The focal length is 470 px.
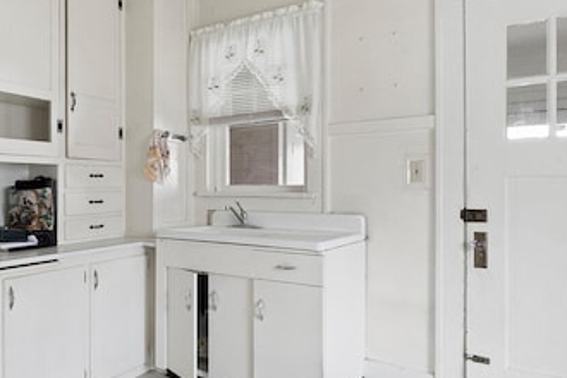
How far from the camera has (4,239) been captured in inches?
93.0

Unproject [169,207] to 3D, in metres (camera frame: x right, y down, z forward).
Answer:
(-0.78, 0.12, 3.11)

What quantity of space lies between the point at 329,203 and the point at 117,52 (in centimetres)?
169

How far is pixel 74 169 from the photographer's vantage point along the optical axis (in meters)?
2.74

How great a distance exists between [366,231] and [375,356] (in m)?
0.70

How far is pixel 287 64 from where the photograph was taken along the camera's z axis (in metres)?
2.92

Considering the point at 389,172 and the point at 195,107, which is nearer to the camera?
the point at 389,172

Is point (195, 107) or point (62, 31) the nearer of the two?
point (62, 31)

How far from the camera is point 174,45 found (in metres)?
3.15

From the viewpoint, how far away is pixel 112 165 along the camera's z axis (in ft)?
9.87

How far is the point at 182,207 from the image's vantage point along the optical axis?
3.23m

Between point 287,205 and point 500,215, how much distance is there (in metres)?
1.13

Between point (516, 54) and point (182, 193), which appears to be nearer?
point (516, 54)

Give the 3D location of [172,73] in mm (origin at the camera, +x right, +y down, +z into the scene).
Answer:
(-771, -796, 3142)

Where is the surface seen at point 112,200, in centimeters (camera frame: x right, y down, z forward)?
(-114, 7, 300)

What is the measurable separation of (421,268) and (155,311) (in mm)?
1576

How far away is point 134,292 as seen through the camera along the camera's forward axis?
2.84 meters

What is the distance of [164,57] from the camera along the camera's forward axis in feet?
10.0

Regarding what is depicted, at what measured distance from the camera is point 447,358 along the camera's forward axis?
2582 millimetres

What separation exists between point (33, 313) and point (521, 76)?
104 inches

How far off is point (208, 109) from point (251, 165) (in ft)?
1.59
